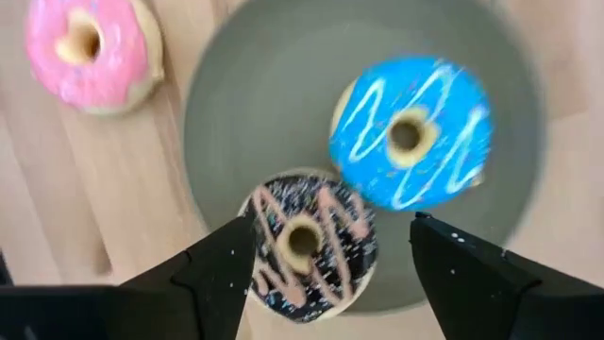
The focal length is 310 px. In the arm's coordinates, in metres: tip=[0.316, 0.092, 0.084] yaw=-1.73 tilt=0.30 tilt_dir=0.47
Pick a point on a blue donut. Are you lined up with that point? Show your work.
Blue donut: pixel (418, 93)
Spot straight below the gripper: (341, 198)
Offset right in the image ≈ 0.036 m
Offset up in the image ≈ 0.051 m
Image right, in the arm's axes = (cos(yaw), sin(yaw)) = (cos(-1.73), sin(-1.73)) = (-0.159, -0.987)
Image up, in the arm's axes = (-sin(yaw), cos(yaw)) = (0.987, -0.159)
Move = offset right × image right + offset up × image up = 0.036 × (-0.159, -0.987) + 0.051 × (0.987, -0.159) = (0.045, -0.044) m
Goal = tip + move = (0.316, 0.092) + (0.045, -0.044) = (0.361, 0.048) m
Distance to move = √(0.045² + (-0.044)²) = 0.063 m
Lined up (within 0.02 m)? 0.063 ≥ 0.02, so no
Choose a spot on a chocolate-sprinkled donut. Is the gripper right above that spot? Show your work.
Chocolate-sprinkled donut: pixel (313, 223)
Spot straight below the gripper: (341, 198)
Offset right in the image ≈ -0.012 m
Offset up in the image ≈ -0.012 m
Image right, in the arm's axes = (cos(yaw), sin(yaw)) = (cos(-1.73), sin(-1.73)) = (-0.159, -0.987)
Image up, in the arm's axes = (-sin(yaw), cos(yaw)) = (0.987, -0.159)
Move = offset right × image right + offset up × image up = -0.012 × (-0.159, -0.987) + (-0.012) × (0.987, -0.159) = (-0.010, 0.014) m
Goal = tip + move = (0.316, 0.092) + (-0.010, 0.014) = (0.306, 0.106) m
Distance to move = √((-0.010)² + 0.014²) = 0.017 m
Lined up (within 0.02 m)? 0.017 < 0.02, so yes
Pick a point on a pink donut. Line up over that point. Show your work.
Pink donut: pixel (92, 37)
Spot straight below the gripper: (341, 198)
Offset right in the image ≈ -0.153 m
Offset up in the image ≈ 0.091 m
Image right, in the arm's axes = (cos(yaw), sin(yaw)) = (cos(-1.73), sin(-1.73)) = (-0.159, -0.987)
Image up, in the arm's axes = (-sin(yaw), cos(yaw)) = (0.987, -0.159)
Move = offset right × image right + offset up × image up = -0.153 × (-0.159, -0.987) + 0.091 × (0.987, -0.159) = (0.114, 0.137) m
Goal = tip + move = (0.316, 0.092) + (0.114, 0.137) = (0.430, 0.229) m
Distance to move = √(0.114² + 0.137²) = 0.178 m
Lined up before moving (within 0.02 m)? 0.178 ≥ 0.02, so no
